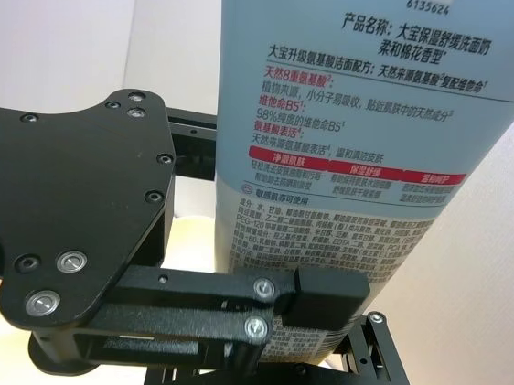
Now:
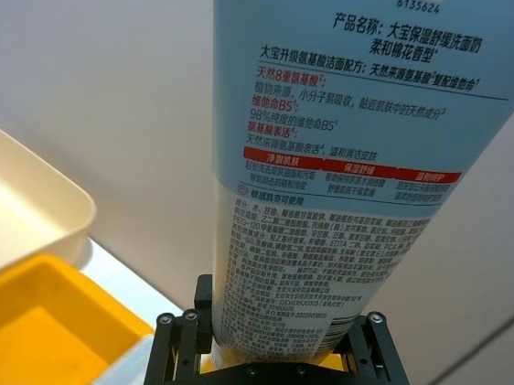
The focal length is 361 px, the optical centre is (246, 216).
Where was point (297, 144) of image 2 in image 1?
moved
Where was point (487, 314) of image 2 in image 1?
out of view
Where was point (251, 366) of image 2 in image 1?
on the gripper
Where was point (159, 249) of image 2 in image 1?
hidden
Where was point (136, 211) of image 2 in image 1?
hidden
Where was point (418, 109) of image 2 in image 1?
on the gripper
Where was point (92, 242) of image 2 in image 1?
hidden
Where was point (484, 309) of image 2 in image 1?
out of view
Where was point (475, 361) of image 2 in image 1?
out of view
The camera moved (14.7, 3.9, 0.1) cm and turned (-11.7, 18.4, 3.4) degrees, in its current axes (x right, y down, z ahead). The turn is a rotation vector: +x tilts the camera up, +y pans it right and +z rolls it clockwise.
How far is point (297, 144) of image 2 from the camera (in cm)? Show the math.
In image 1: it moved, so can't triangulate
Depth by eye ≈ 8.0 cm
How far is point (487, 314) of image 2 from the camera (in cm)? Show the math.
In image 1: out of view, so can't triangulate
Depth by eye ≈ 30.0 cm
